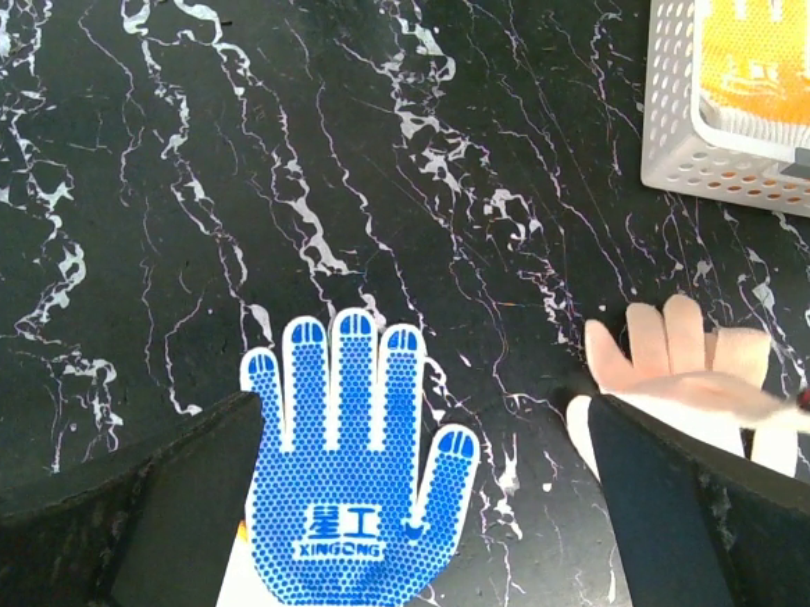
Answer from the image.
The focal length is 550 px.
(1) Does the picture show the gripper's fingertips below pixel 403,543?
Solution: No
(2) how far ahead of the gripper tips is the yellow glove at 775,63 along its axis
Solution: ~34.1 centimeters
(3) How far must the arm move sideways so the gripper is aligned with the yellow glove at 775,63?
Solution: Right by 26.1 centimeters
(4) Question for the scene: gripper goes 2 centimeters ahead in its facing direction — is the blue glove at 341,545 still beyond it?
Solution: Yes
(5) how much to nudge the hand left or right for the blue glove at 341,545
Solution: Left by 5.0 centimeters
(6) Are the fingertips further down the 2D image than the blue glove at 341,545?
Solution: No
